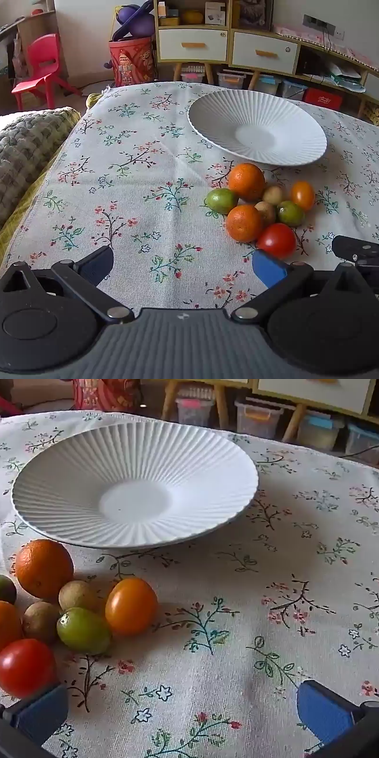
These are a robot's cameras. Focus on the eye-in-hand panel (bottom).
Teleop here, how wide is the orange tomato at (131, 606) so I can set the jaws? Measure in cm.

~3.6 cm

Which object lies further away from the lens, the red tomato at (24, 667) or the orange tomato at (131, 606)?

The orange tomato

